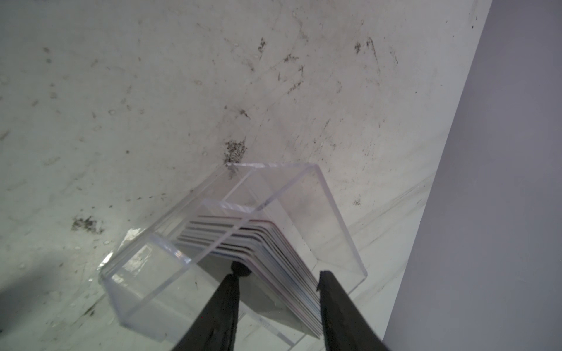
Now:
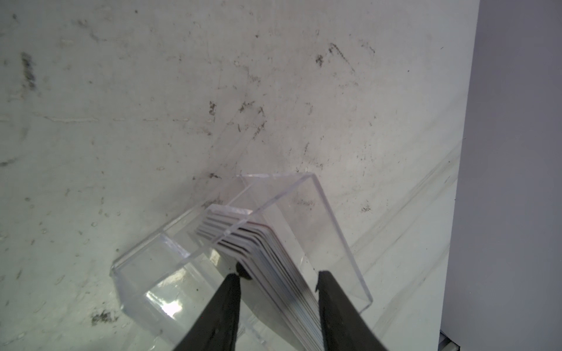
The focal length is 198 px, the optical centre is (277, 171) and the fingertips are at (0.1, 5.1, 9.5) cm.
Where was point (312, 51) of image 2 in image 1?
[354, 37]
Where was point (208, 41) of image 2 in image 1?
out of view
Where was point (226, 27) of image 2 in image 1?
out of view
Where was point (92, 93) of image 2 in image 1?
out of view
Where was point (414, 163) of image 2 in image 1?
[401, 176]
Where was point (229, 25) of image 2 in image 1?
out of view
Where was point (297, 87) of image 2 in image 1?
[334, 63]
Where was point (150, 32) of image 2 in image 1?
out of view
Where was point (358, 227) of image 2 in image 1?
[347, 217]
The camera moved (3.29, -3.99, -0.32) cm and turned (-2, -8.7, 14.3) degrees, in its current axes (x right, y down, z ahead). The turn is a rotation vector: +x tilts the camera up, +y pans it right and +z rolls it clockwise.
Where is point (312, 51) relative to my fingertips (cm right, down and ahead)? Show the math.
In image 1: (354, 37)
Lens distortion: small
Without the rotation = (354, 37) rotated by (2, 8.7, -14.3) degrees = (352, -2)
Shift in y = -2 - 51 = -53 px
Pixels from centre = -2 - 171 = -173 px
Depth = (focal length × move down - pixels from centre × move ahead) / shift = (198 × (-3.99) - (-173) × (-0.32)) / (-53) = (-790.02 - 55.36) / (-53) = -845.38 / (-53) = 16.0 cm
Right of the camera ≈ 2.9 cm
Down from the camera ≈ -9.1 cm
Offset = (right, down, depth) - fingertips = (2.9, -9.1, 16.0) - (0.1, 5.1, 9.5) = (2.8, -14.2, 6.5) cm
Would closing now pinch that exact spot? no
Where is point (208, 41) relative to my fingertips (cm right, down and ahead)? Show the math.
In image 1: out of view, so can't triangulate
Depth ≈ 12.5 cm
Right of the camera ≈ -4.3 cm
Down from the camera ≈ -7.7 cm
Offset = (right, down, depth) - fingertips = (-4.3, -7.7, 12.5) - (0.1, 5.1, 9.5) = (-4.4, -12.8, 3.0) cm
Would closing now pinch that exact spot? no
